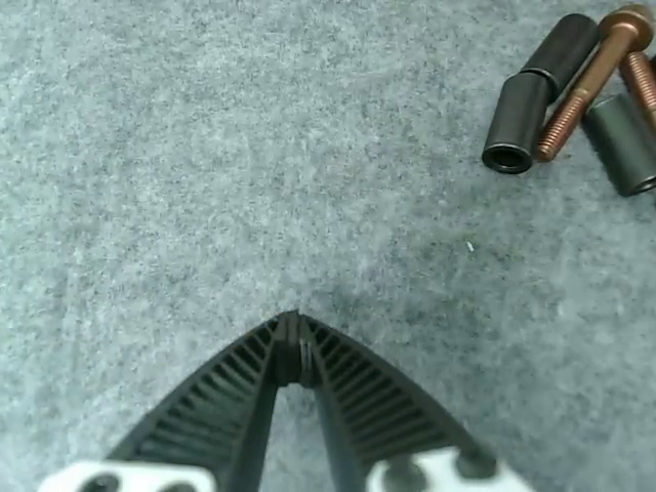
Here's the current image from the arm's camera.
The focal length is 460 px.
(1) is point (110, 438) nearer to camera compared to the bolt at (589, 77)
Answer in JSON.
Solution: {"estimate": true}
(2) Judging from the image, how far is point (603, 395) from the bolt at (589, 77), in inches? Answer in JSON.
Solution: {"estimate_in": 4.7}
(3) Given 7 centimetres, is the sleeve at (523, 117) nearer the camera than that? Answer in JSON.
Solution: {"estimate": false}
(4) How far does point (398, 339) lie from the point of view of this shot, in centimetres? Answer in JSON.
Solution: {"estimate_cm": 16.0}
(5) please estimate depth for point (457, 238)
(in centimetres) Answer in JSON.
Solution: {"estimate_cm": 17.1}
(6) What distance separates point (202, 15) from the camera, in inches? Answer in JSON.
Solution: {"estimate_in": 8.3}
